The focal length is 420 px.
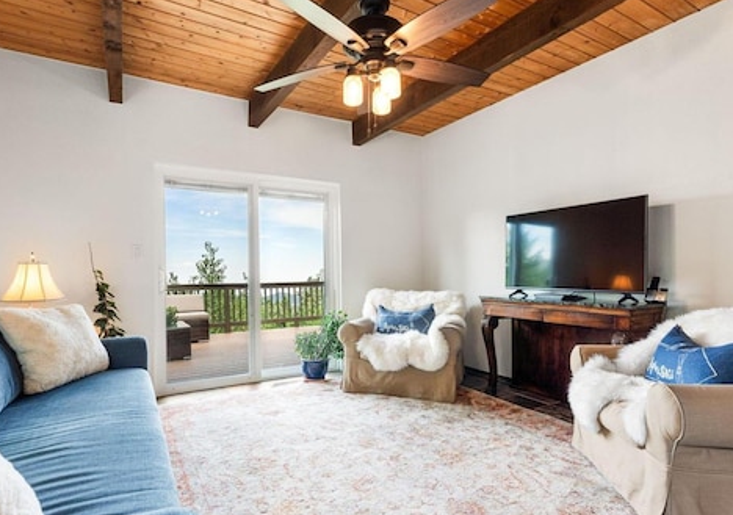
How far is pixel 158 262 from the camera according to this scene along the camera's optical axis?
3.61 meters

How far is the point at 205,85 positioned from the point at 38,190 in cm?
155

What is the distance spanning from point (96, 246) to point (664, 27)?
4.40 metres

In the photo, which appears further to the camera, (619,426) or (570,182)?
(570,182)

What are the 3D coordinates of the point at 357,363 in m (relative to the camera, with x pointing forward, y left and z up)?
(3.47, 0.08, -0.90)

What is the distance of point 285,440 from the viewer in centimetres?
252

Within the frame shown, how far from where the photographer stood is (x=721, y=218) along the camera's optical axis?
2668 millimetres

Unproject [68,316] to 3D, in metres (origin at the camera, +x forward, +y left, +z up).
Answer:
(2.40, 1.74, -0.35)

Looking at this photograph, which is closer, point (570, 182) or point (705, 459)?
point (705, 459)

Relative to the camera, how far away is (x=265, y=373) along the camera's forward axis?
407 centimetres

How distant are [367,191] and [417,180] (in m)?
0.71

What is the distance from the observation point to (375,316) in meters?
4.00

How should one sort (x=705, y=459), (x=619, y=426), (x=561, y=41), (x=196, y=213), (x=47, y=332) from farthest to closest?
(x=196, y=213) > (x=561, y=41) > (x=47, y=332) > (x=619, y=426) > (x=705, y=459)

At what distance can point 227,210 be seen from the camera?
4018 mm

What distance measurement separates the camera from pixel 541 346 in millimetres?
3572

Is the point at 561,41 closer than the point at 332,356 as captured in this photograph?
Yes

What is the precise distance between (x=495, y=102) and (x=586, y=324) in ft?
7.66

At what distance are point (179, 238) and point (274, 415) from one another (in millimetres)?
1861

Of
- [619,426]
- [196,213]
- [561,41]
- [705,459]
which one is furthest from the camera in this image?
[196,213]

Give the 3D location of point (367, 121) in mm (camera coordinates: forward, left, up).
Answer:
(4399, -1, 1362)

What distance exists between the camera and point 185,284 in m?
3.83

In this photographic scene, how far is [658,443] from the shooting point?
1517 millimetres

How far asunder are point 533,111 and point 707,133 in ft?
4.44
